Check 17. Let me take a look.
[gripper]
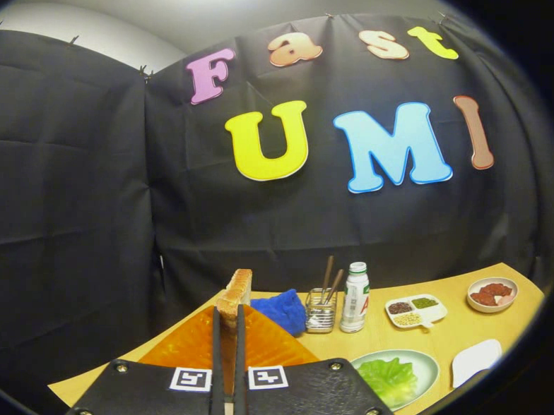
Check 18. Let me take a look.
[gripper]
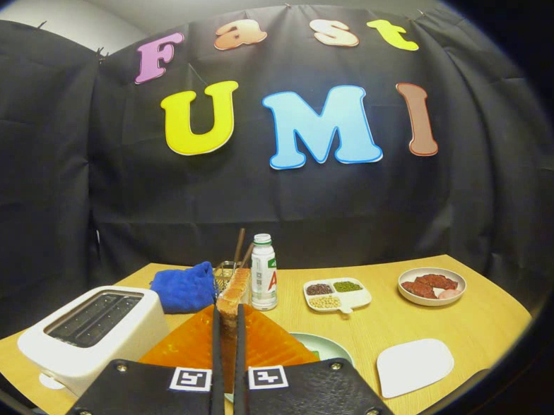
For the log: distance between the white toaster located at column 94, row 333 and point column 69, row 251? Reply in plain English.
The distance of the white toaster located at column 94, row 333 from point column 69, row 251 is about 84.4 cm.
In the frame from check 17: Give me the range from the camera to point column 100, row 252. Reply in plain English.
Point column 100, row 252 lies at roughly 65.8 cm from the camera.
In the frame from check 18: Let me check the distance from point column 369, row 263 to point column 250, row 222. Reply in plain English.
The direct distance between point column 369, row 263 and point column 250, row 222 works out to 42.8 cm.
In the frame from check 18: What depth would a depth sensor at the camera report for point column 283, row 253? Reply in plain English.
Measured from the camera, point column 283, row 253 is 73.8 cm away.
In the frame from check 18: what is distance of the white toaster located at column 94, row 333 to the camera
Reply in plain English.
Along the camera's viewing axis, the white toaster located at column 94, row 333 is 15.6 cm out.
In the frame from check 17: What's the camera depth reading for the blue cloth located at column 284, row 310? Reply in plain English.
The blue cloth located at column 284, row 310 is at a depth of 53.0 cm.
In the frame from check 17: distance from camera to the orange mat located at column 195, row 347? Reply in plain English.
The scene depth at the orange mat located at column 195, row 347 is 8.3 cm.
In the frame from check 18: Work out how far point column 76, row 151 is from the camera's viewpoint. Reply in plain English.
The image puts point column 76, row 151 at a depth of 70.9 cm.
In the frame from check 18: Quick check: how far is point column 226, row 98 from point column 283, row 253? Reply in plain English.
Measured in 3D, the distance from point column 226, row 98 to point column 283, row 253 is 64.0 cm.
